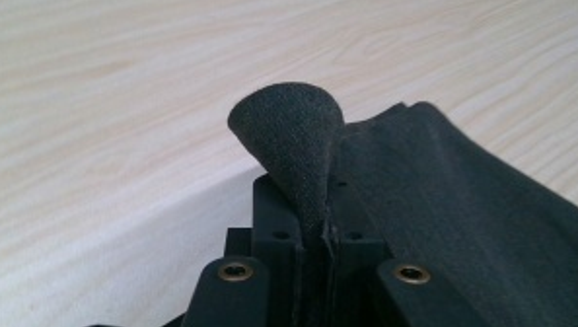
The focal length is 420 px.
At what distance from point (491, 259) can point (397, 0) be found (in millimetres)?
208

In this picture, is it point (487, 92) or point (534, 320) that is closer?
point (534, 320)

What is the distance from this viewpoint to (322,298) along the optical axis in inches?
3.51

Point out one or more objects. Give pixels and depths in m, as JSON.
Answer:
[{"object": "skirt", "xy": [458, 195], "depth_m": 0.219}, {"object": "table", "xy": [49, 100], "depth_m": 0.214}]

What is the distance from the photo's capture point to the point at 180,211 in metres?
0.189

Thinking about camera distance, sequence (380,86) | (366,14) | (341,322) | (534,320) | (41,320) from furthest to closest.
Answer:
(366,14) → (380,86) → (534,320) → (41,320) → (341,322)

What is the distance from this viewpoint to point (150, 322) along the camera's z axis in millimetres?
158

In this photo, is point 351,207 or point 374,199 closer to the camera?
point 351,207

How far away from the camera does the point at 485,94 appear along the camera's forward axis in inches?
10.88

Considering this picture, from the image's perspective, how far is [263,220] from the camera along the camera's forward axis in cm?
8.9

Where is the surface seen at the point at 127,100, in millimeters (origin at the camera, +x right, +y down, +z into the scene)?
(-86, -34, 222)

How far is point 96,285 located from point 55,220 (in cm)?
3.6

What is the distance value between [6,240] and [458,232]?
0.202m

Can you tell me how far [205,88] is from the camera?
237 millimetres

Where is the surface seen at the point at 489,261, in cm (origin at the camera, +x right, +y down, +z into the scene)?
(9.3, 4.6, 19.8)

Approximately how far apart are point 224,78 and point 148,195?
0.087 metres

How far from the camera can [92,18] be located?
0.840 ft

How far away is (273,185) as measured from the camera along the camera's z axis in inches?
4.44
